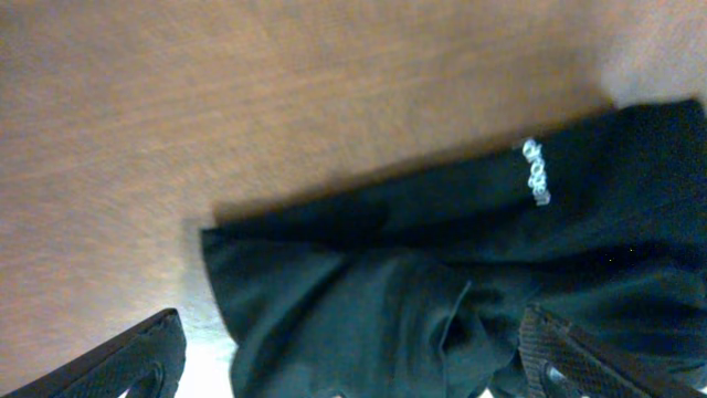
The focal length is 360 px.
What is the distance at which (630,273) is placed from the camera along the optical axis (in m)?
0.222

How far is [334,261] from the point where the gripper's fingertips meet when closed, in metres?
0.137

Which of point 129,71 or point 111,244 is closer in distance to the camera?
point 129,71

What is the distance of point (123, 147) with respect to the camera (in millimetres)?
233

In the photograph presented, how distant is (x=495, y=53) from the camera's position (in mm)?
240

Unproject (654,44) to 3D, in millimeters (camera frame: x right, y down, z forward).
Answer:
(209, -108, 247)

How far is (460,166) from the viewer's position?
25.0cm

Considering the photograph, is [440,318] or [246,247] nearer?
[440,318]

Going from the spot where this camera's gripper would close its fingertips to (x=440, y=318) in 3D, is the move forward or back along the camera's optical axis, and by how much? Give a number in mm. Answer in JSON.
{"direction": "forward", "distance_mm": 120}

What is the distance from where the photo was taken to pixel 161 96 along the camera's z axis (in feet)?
0.750

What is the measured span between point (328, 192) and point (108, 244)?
156 mm

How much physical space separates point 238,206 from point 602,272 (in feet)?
0.803

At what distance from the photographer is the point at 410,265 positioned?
0.230 meters

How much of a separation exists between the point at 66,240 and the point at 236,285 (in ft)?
0.410

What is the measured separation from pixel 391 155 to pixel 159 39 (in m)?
0.165

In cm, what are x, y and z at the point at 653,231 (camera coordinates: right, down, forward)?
(19.1, 2.0, 22.7)

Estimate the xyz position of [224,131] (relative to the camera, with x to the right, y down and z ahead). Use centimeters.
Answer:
(-8.6, -4.5, 23.6)

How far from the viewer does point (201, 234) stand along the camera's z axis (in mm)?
247

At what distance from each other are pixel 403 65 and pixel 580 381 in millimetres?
208

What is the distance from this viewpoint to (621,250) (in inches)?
9.14

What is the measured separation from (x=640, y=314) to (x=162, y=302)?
320 millimetres

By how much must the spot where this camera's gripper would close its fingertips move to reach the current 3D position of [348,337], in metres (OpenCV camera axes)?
(-0.003, 0.055, 0.135)

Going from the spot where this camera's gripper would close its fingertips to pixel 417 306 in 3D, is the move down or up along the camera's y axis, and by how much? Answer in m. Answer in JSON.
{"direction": "down", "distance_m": 0.033}

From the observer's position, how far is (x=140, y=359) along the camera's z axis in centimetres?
7.7
